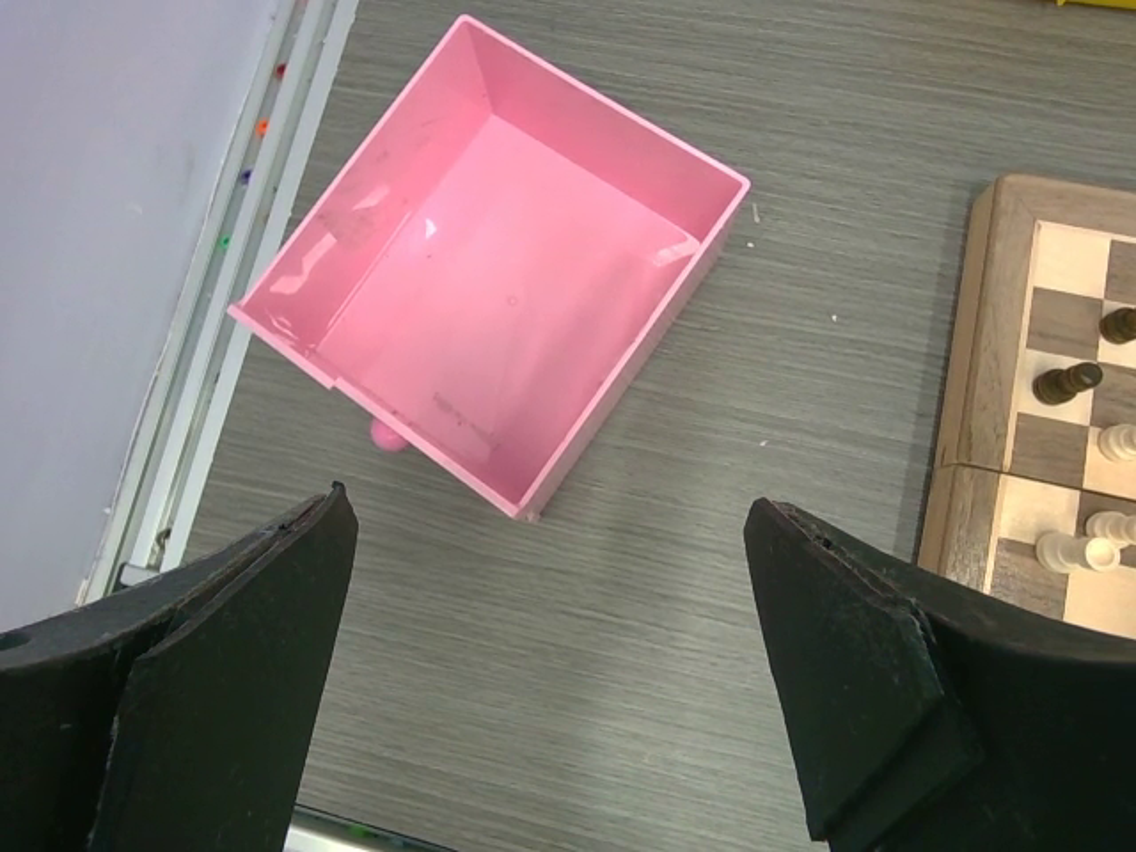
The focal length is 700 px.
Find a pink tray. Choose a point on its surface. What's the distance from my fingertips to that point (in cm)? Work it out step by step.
Where the fingertips would meet: pixel (553, 515), depth ≈ 14.9 cm
Pink tray: pixel (499, 286), depth ≈ 35.4 cm
Forward = object depth − fingertip depth = 35.4 − 14.9 = 20.5 cm
Right of the fingertips ≈ -3.2 cm
Down from the fingertips ≈ -9.1 cm
Total distance = √(forward² + right² + down²) = √(20.5² + (-3.2)² + (-9.1)²) = 22.7 cm
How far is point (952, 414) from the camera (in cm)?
31.9
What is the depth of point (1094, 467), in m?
0.298
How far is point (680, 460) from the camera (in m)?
0.337
